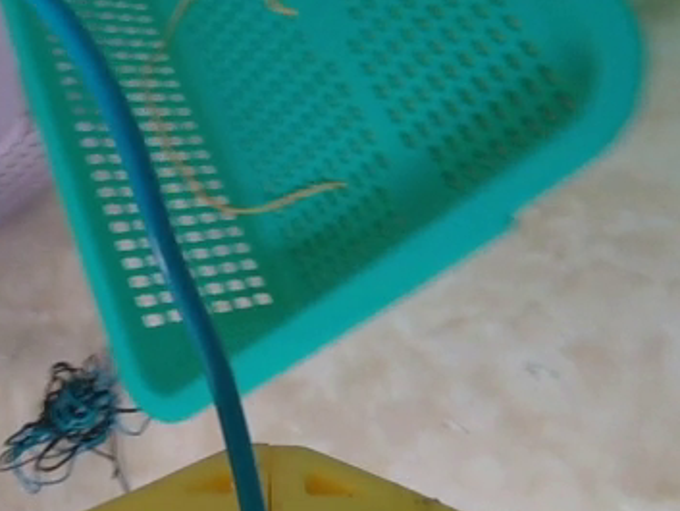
Quick one: depth of pixel (363,207)?
A. 559 mm
B. 281 mm
C. 396 mm
Answer:
C.
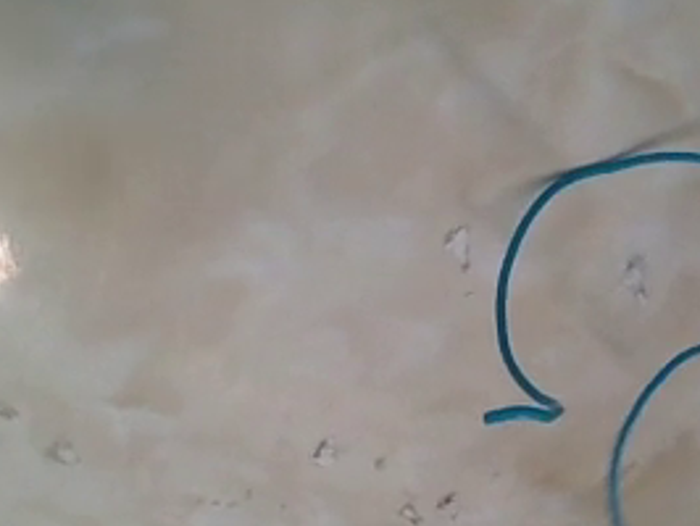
Quick one: depth of pixel (193,408)?
A. 194 mm
B. 309 mm
C. 492 mm
Answer:
A.
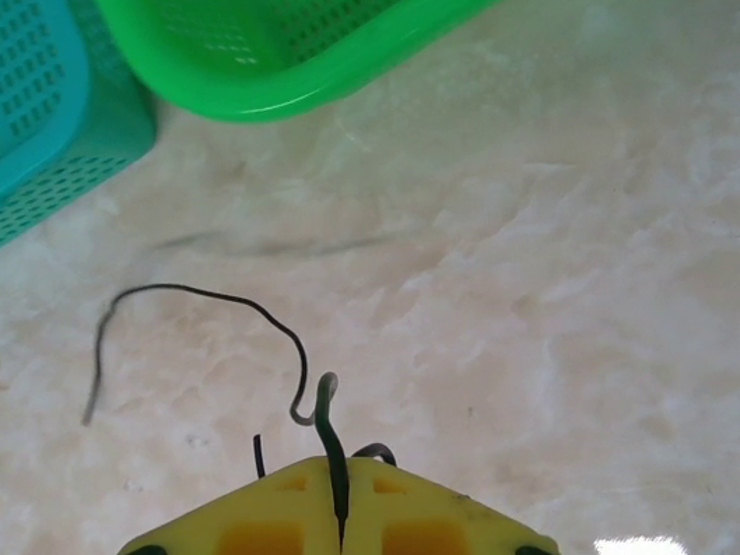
Quick one: depth of pixel (645,469)?
A. 163 mm
B. 256 mm
C. 104 mm
Answer:
B.
